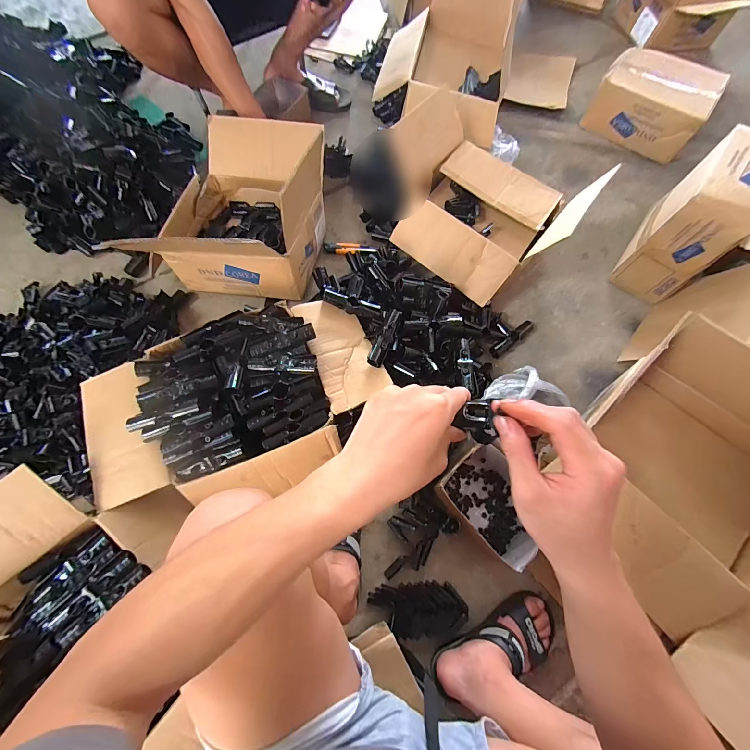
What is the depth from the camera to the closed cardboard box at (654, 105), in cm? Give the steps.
Edge pixels: (601, 77), (703, 124)
Actual size across the view: about 37.6 cm
Size in pixels = sqrt((703 - 601)^2 + (124 - 77)^2) = 112 px
Focal length: about 330 px
Distance from the camera = focal length * actual size / size in pixels = 330 * 37.6 / 112 = 110.8 cm
